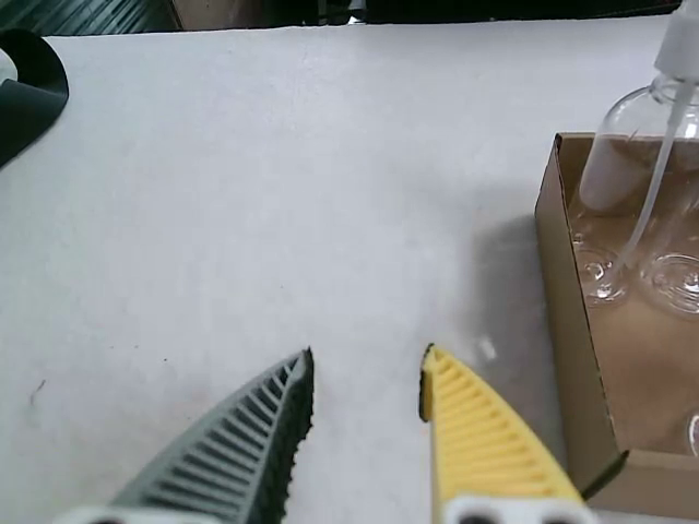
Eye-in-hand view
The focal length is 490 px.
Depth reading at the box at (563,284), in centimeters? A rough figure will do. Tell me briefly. Roughly 20 centimeters.
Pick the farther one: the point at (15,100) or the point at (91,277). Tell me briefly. Farther: the point at (15,100)
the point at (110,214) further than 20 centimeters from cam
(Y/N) Y
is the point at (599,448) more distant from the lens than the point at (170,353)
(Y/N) N
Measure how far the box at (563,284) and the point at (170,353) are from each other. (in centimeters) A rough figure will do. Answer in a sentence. They're about 18 centimeters apart.
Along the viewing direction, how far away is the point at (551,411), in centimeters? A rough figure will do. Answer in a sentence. I'd estimate 20 centimeters.
